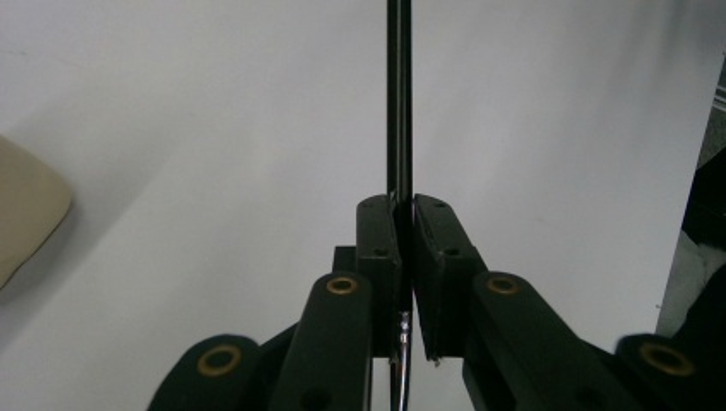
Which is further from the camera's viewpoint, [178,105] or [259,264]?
[178,105]

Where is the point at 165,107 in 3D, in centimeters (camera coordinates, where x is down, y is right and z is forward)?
(-6.0, -12.0, 22.4)

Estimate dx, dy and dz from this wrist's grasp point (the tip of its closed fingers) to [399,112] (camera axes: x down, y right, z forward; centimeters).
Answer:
(-3.2, 0.0, -1.7)

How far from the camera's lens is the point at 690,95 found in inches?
9.57

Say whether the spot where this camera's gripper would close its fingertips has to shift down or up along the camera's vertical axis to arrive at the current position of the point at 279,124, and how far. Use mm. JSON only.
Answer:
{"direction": "up", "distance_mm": 56}

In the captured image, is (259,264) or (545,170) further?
(545,170)

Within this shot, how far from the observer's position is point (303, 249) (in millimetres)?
196

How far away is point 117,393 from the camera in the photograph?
169 mm

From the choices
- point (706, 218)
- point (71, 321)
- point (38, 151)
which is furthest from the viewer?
point (706, 218)

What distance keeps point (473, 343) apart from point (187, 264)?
0.167 meters

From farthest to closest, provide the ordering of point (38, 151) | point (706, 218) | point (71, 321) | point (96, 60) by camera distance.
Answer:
point (706, 218) > point (96, 60) > point (38, 151) > point (71, 321)

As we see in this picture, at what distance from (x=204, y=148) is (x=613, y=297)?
9.40 inches

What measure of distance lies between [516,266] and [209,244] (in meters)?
0.163

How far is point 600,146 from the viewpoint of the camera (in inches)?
8.88

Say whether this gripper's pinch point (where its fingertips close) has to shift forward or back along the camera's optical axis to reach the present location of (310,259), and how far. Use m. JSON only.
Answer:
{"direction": "forward", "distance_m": 0.081}

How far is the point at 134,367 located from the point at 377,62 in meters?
0.216

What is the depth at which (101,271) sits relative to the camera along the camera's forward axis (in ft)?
0.617

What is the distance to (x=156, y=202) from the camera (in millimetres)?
202

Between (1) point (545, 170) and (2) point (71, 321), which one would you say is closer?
(2) point (71, 321)

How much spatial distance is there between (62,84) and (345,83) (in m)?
0.174

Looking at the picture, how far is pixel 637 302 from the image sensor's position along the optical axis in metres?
0.193

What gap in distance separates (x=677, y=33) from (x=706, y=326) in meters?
0.235

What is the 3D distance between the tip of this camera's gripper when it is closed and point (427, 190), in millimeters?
102

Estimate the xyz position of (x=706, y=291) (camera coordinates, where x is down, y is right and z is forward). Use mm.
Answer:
(78, 311, 335)

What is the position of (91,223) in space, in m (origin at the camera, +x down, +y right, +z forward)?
(0.009, -0.145, 0.197)

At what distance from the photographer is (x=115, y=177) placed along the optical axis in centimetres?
20.7

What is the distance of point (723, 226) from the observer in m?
0.463
